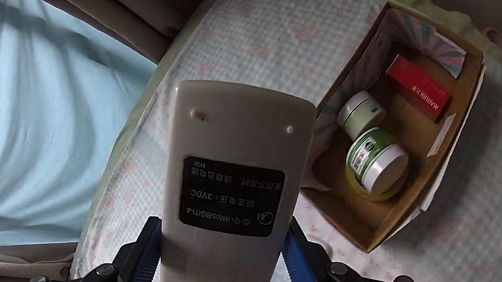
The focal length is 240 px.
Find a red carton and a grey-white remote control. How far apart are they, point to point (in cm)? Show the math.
Red carton: at (420, 88), depth ≈ 24.1 cm
Grey-white remote control: at (230, 206), depth ≈ 9.3 cm
Offset in the image plane ≈ 30.4 cm
Depth offset = 24.1 - 9.3 = 14.8 cm
Straight-line distance = sqrt(offset in the image plane^2 + depth offset^2) = sqrt(30.4^2 + 14.8^2) = 33.8 cm
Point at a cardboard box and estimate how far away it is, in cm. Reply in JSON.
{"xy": [414, 171], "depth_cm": 25.7}
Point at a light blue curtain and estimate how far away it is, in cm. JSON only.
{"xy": [35, 136], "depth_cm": 75.8}
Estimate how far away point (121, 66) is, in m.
0.856
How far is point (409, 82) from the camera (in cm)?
25.3
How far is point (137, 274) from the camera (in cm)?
7.5
